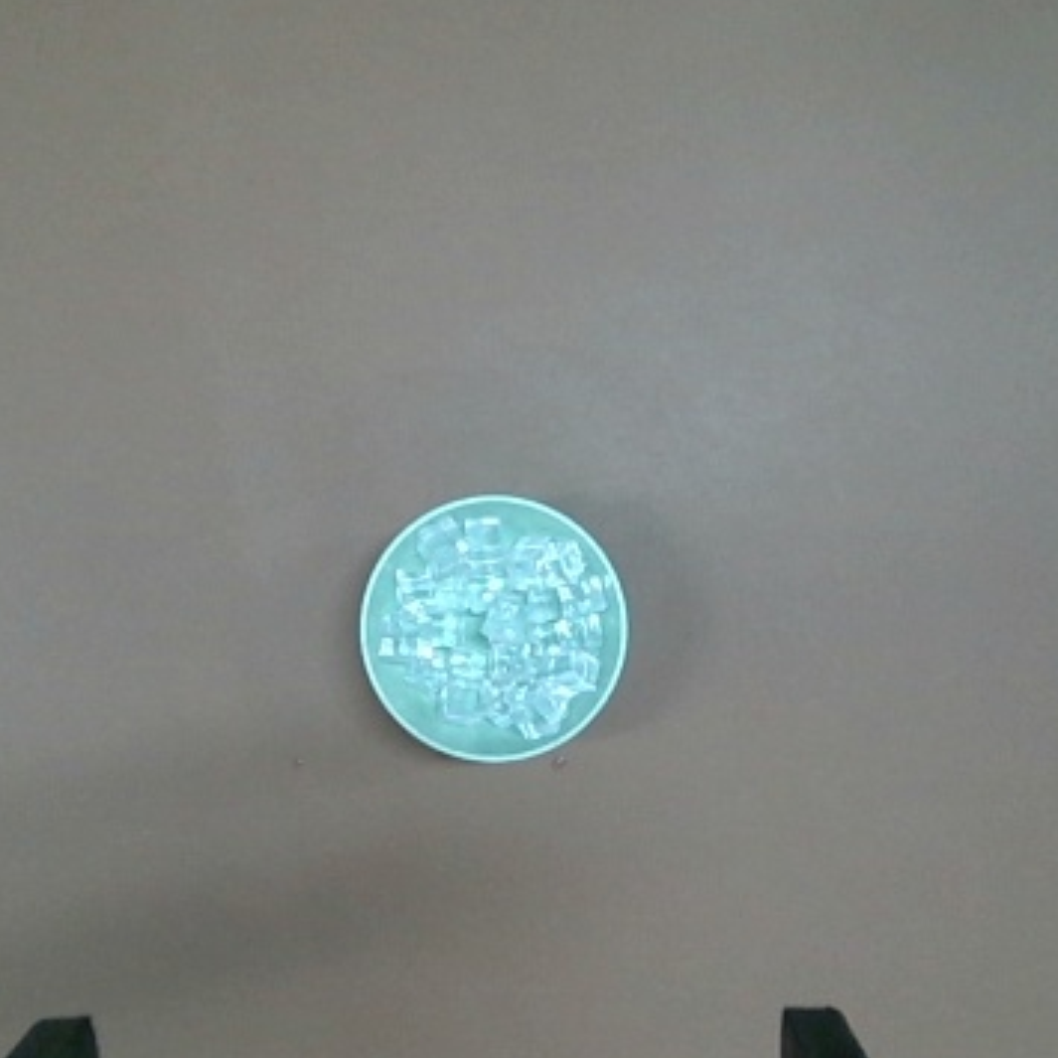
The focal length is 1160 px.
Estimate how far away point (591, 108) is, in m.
0.619
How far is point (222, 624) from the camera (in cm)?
63.4
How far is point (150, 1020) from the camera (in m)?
0.646
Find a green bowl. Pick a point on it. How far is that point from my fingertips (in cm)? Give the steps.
Where the fingertips would meet: pixel (443, 1032), depth ≈ 16.4 cm
Green bowl: pixel (475, 743), depth ≈ 60.3 cm
Forward = object depth - fingertip depth = 60.3 - 16.4 = 43.9 cm
Right of the fingertips ≈ -1.2 cm
Down from the fingertips ≈ 0.8 cm
Distance = √(forward² + right² + down²) = √(43.9² + (-1.2)² + 0.8²) = 43.9 cm
